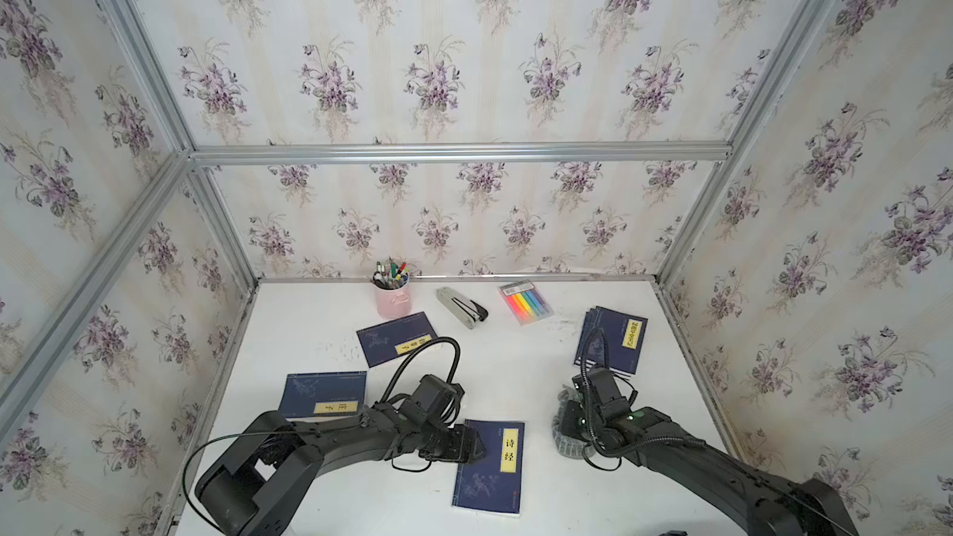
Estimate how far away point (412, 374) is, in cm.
73.8
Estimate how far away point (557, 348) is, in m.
1.096
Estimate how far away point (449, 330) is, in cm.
112.5
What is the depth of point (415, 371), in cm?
103.9
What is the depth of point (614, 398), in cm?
69.5
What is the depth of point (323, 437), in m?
0.521
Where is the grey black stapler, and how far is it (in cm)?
(469, 316), 111.9 cm
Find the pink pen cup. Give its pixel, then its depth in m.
(393, 305), 1.081 m
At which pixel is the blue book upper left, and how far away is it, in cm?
(384, 342), 108.6 cm
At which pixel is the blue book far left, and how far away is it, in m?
(310, 395), 0.984 m
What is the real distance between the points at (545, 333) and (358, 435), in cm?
67.9
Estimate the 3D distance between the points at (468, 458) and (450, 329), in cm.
41.2
